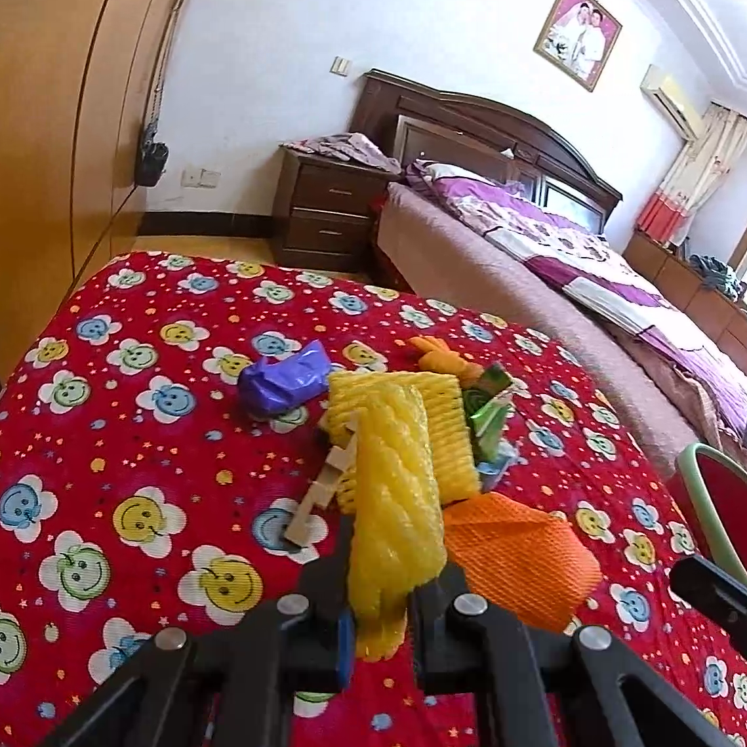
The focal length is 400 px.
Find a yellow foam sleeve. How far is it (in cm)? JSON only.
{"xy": [397, 539], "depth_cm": 7.3}
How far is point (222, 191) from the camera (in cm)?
153.7
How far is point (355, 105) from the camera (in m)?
1.450
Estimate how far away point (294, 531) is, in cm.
18.7
